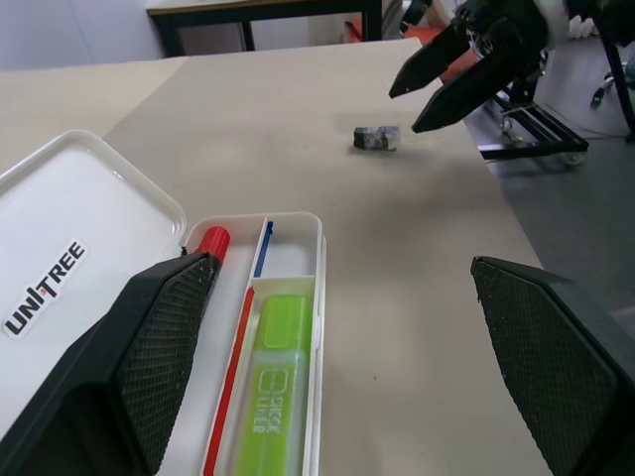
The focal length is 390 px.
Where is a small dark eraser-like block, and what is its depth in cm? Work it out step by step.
Position in the image: (382, 138)
Edge pixels: (355, 136), (399, 139)
Apparent size = √((399 − 355)² + (139 − 136)²) = 44 px
True size ≈ 3.9 cm
Depth = focal length × true size ÷ apparent size = 390 × 3.9 ÷ 44 = 34.6 cm
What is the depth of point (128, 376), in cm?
5.9
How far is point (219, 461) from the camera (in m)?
0.150
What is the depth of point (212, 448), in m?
0.152
